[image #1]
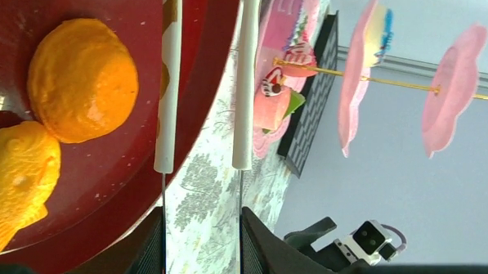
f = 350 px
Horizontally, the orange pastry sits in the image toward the left.
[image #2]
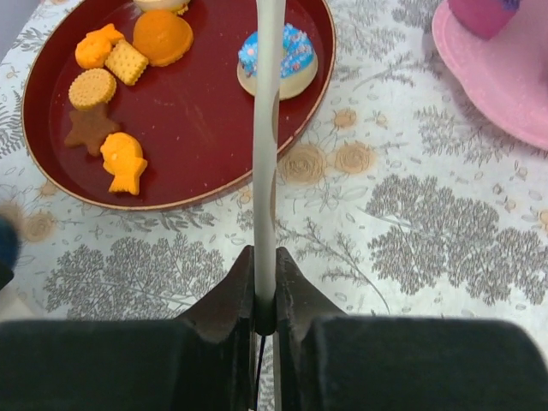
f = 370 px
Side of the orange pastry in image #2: left.
